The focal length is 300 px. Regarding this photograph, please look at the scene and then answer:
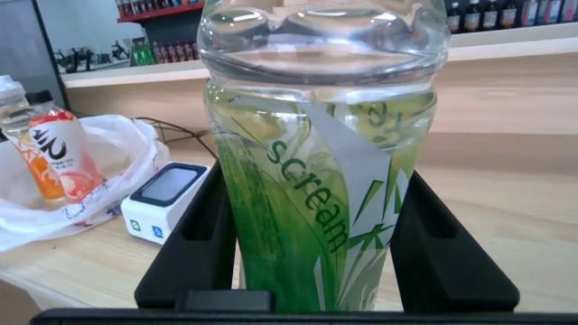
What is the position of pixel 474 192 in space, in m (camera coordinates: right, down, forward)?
(0.262, 0.042, 0.416)

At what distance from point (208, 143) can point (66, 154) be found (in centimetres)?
30.1

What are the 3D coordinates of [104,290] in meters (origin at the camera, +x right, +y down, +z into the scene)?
(-0.228, 0.158, 0.364)

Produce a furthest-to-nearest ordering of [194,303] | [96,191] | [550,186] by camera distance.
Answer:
[96,191] → [550,186] → [194,303]

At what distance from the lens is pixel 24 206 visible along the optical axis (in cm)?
55.4

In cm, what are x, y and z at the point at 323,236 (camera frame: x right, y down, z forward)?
(1.0, 2.1, 8.4)

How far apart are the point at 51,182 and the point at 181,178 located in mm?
296

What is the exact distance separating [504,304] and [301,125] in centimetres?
6.0

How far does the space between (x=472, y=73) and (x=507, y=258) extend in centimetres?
33.1

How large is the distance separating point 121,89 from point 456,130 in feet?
2.992

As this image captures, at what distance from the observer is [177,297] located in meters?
0.064

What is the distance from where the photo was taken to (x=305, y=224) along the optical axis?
8.2cm

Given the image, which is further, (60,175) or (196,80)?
(196,80)

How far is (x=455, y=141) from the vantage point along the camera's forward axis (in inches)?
21.29

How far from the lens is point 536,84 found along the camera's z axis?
1.583ft

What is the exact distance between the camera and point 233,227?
9.7cm

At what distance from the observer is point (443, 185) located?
0.441 metres

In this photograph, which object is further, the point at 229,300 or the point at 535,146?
the point at 535,146

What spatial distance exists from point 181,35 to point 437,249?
252.0 cm

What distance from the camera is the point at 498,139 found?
20.59 inches

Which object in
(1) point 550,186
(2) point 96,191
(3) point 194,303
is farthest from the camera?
(2) point 96,191

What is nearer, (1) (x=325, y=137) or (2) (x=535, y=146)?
(1) (x=325, y=137)

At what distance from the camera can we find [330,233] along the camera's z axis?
8.4cm
